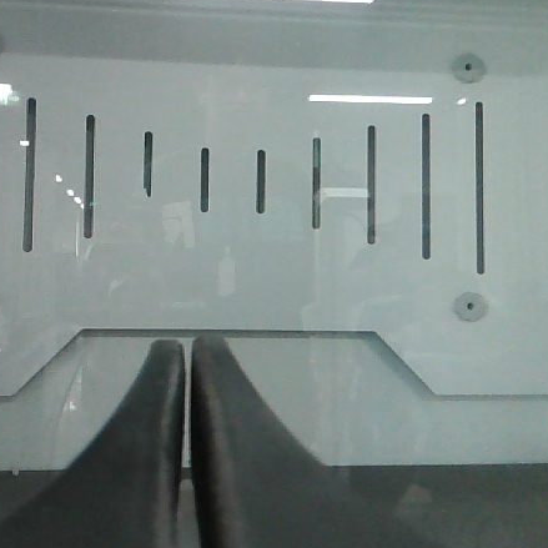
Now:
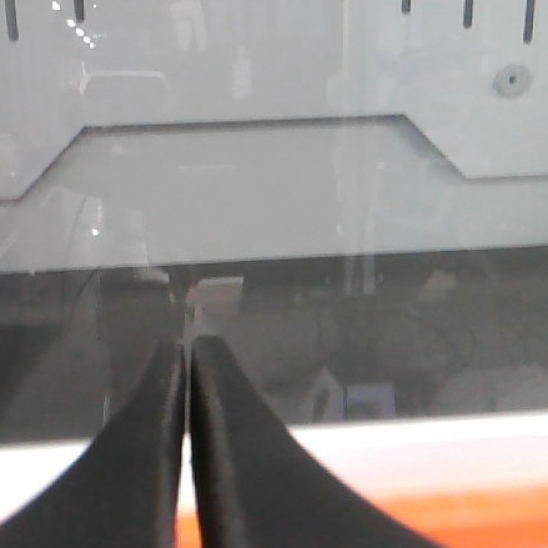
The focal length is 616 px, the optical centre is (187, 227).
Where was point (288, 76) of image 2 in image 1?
[269, 292]
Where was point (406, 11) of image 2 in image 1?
[371, 242]
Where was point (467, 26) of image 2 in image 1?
[426, 256]
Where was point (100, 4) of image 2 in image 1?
[106, 224]
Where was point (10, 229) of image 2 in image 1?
[0, 424]
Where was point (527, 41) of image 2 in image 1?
[480, 273]
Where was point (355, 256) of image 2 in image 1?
[333, 466]
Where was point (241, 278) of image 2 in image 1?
hidden
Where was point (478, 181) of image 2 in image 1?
[447, 397]
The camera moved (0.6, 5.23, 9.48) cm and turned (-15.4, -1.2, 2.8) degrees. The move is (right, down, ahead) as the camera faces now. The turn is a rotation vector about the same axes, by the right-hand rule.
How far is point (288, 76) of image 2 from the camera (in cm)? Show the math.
In image 1: (269, 292)
Lens distortion: small
With the camera's turn undone = (269, 292) rotated by (15.4, 1.2, -2.8) degrees = (282, 121)
Shift in y = 121 - 76 = 45 px
Pixels from centre = 121 - 227 = -106 px
Depth = (focal length · move down - pixels from centre · move ahead) / shift = (616 · 5.23 - (-106) · 9.48) / 45 = (3221.68 - (-1004.88)) / 45 = 4226.56 / 45 = 93.9 cm
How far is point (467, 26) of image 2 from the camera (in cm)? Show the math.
In image 1: (426, 256)
Lens distortion: small
With the camera's turn undone = (426, 256) rotated by (15.4, 1.2, -2.8) degrees = (445, 75)
Shift in y = 75 - 26 = 49 px
Pixels from centre = 75 - 227 = -152 px
Depth = (focal length · move down - pixels from centre · move ahead) / shift = (616 · 5.23 - (-152) · 9.48) / 49 = (3221.68 - (-1440.96)) / 49 = 4662.64 / 49 = 95.2 cm
